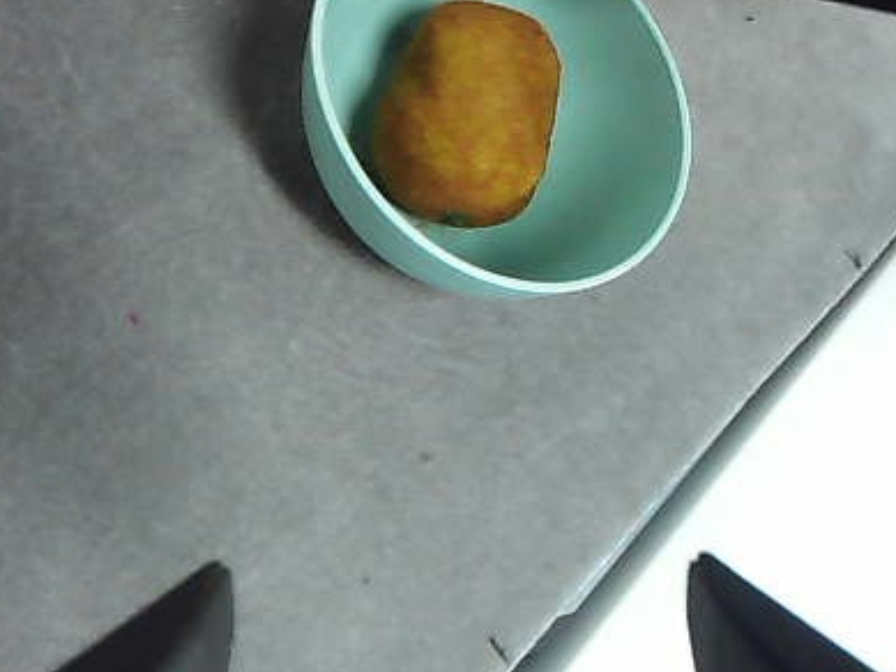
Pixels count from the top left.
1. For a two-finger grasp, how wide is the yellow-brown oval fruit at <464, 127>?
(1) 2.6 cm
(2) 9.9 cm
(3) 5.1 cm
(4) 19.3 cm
3
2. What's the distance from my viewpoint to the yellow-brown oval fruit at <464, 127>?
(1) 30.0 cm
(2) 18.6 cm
1
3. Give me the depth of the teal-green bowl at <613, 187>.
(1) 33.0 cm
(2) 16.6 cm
1
